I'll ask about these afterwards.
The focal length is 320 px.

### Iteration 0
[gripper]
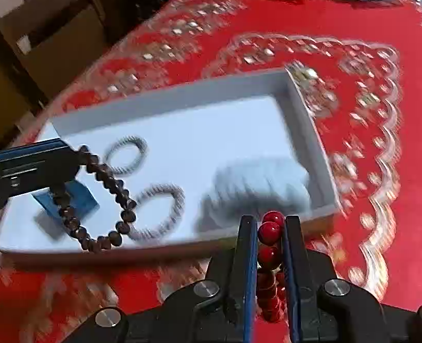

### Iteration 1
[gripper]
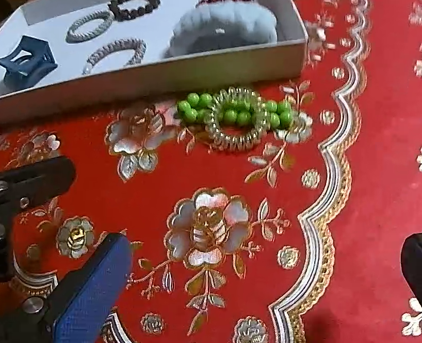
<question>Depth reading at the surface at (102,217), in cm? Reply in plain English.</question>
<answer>The surface at (102,217) has a depth from the camera of 18.6 cm.</answer>
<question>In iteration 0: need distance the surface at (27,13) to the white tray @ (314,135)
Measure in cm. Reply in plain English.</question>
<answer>As the crow flies, the surface at (27,13) to the white tray @ (314,135) is 88.2 cm.</answer>
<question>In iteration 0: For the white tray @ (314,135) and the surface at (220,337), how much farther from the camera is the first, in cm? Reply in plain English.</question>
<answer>Subtracting the depth of the surface at (220,337) from that of the white tray @ (314,135) gives 21.5 cm.</answer>
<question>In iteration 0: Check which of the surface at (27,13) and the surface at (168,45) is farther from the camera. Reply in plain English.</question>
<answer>Of the surface at (27,13) and the surface at (168,45), the camera is farther from the surface at (27,13).</answer>
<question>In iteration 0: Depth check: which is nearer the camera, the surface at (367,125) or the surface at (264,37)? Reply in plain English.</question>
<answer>Of the surface at (367,125) and the surface at (264,37), the camera is closer to the surface at (367,125).</answer>
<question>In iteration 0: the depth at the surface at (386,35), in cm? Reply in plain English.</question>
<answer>The surface at (386,35) appears at a camera distance of 44.6 cm.</answer>
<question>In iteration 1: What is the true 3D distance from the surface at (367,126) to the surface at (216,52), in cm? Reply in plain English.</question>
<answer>The distance separating the surface at (367,126) and the surface at (216,52) is roughly 11.6 cm.</answer>
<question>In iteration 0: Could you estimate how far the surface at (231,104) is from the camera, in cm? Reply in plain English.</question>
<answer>Measured from the camera, the surface at (231,104) is 39.2 cm away.</answer>
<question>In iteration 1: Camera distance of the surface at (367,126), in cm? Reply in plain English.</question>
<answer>The surface at (367,126) has a depth from the camera of 19.7 cm.</answer>
